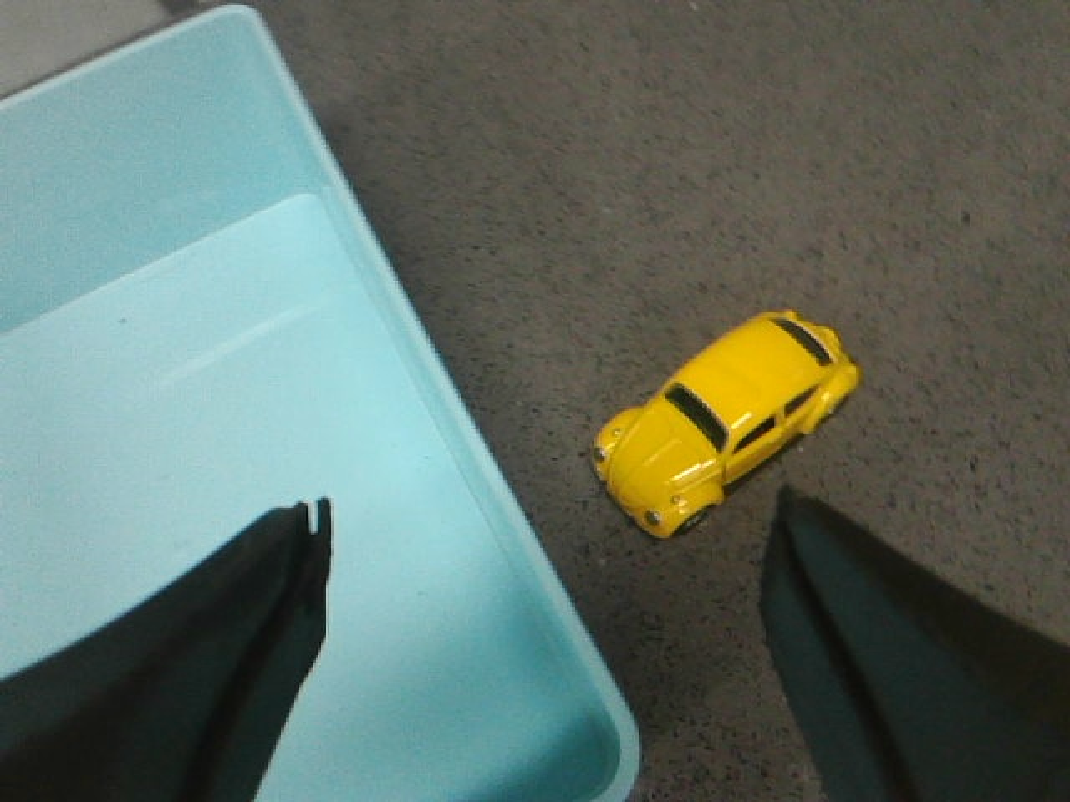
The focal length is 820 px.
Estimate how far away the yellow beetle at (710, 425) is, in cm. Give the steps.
True size ≈ 10.6 cm
Endpoints: (617, 500), (831, 329)
Apparent size = √((831 − 617)² + (500 − 329)²) = 274 px
Depth = focal length × true size ÷ apparent size = 820 × 10.6 ÷ 274 = 31.7 cm
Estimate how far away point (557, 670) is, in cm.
28.7
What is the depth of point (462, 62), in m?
0.454
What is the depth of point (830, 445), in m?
0.317
